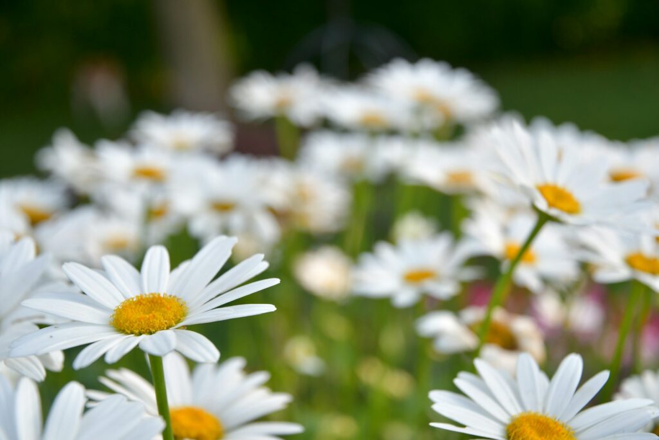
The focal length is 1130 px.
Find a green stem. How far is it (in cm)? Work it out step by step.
Pixel: (506, 281)
Edge pixels: (475, 353), (543, 212)
Apparent span = √((543 - 475)² + (353 - 212)²) = 157 px
Physical span ≈ 5.1 cm
Depth = focal length · physical span / apparent span = 1130 · 5.1 / 157 = 36.7 cm
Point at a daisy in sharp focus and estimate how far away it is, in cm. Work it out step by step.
Pixel: (147, 305)
Edge pixels: (15, 341), (277, 279)
Apparent span = √((277 - 15)² + (341 - 279)²) = 269 px
Physical span ≈ 7.3 cm
Depth = focal length · physical span / apparent span = 1130 · 7.3 / 269 = 30.7 cm
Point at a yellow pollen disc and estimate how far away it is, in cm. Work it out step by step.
Pixel: (148, 313)
Edge pixels: (111, 320), (187, 306)
Apparent span = √((187 - 111)² + (320 - 306)²) = 77 px
Physical span ≈ 2.1 cm
Depth = focal length · physical span / apparent span = 1130 · 2.1 / 77 = 30.8 cm
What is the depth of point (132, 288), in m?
0.32
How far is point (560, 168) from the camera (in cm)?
39.6
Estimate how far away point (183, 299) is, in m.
0.32
